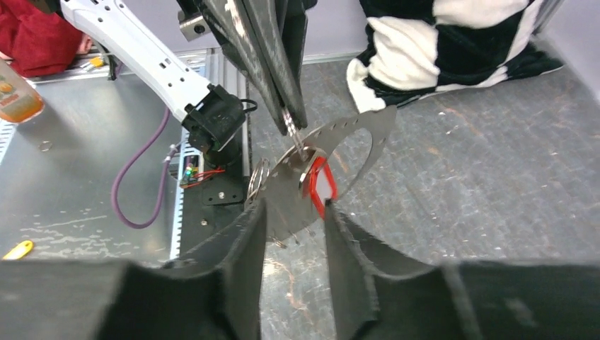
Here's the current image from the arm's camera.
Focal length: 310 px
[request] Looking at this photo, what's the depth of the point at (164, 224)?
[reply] ~49.6 cm
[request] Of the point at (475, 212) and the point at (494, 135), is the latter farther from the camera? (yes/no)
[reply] Yes
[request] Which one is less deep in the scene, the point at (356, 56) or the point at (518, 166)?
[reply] The point at (518, 166)
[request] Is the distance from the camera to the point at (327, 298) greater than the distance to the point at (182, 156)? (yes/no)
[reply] No
